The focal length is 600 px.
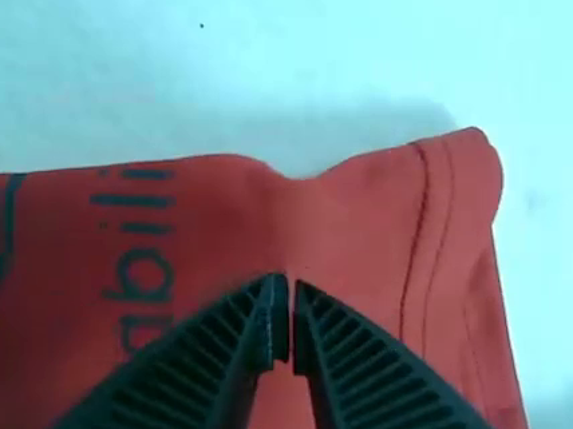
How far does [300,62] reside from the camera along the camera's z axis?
0.494 ft

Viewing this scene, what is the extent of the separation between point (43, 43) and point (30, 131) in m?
0.023

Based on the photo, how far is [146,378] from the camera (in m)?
0.099

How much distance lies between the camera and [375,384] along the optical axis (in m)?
0.096

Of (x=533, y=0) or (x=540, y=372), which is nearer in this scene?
(x=533, y=0)

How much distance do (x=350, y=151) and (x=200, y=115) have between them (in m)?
0.040

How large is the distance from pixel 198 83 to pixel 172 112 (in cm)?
1.0

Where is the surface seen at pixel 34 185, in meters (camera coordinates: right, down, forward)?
(-0.059, -0.007, 0.146)

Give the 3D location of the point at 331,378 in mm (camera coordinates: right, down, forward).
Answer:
(7, 27, 98)

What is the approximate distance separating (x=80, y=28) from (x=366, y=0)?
0.071 metres

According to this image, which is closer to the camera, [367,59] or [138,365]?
[138,365]

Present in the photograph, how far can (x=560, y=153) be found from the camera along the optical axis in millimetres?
151

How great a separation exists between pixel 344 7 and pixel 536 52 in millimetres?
48

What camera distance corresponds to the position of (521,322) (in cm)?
16.3

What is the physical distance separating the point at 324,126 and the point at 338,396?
0.259 ft

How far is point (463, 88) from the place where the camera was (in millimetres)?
149

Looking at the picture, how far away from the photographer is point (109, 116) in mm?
158

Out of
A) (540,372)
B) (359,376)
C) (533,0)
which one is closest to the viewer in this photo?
(359,376)

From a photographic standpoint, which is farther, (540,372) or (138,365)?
(540,372)

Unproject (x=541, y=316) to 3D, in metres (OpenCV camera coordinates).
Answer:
(0.070, 0.028, 0.162)

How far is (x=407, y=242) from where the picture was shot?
5.81 inches

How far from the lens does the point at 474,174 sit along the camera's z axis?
0.144m

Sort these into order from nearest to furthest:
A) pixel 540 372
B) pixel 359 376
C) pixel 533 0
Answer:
pixel 359 376, pixel 533 0, pixel 540 372
